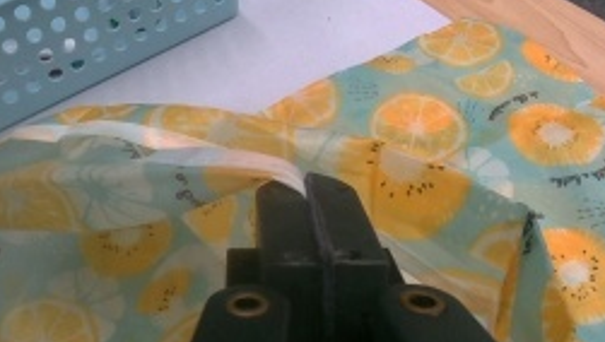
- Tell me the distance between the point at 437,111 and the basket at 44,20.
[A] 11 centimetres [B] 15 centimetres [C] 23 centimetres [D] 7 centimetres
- [C] 23 centimetres
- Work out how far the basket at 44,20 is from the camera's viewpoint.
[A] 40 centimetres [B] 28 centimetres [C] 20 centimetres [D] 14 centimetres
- [B] 28 centimetres
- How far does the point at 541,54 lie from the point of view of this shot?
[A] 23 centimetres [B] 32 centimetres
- [B] 32 centimetres
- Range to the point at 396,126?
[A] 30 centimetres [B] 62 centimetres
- [A] 30 centimetres
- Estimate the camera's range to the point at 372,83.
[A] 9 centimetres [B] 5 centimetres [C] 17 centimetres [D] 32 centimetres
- [D] 32 centimetres
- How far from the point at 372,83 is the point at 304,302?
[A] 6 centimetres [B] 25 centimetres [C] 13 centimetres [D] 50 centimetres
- [B] 25 centimetres
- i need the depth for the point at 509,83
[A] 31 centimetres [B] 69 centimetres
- [A] 31 centimetres
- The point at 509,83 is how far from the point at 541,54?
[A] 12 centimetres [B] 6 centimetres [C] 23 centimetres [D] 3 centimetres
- [D] 3 centimetres
